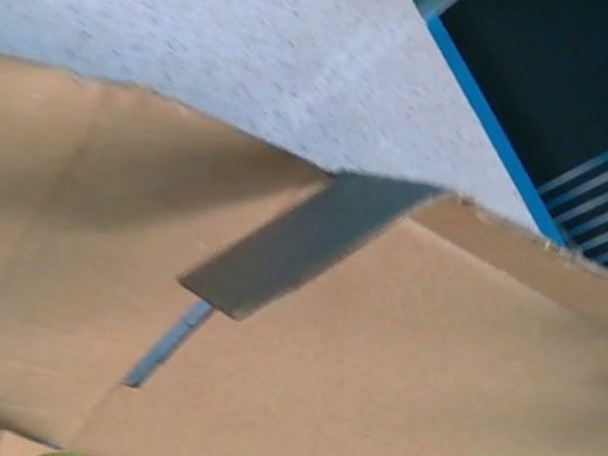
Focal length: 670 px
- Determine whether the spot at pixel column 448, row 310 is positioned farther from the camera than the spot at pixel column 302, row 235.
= Yes
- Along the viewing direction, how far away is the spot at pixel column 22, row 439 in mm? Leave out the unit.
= 233
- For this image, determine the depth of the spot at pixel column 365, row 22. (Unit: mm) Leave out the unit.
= 611
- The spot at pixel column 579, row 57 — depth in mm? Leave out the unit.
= 684
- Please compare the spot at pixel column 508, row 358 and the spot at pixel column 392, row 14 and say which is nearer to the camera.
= spot at pixel column 508, row 358
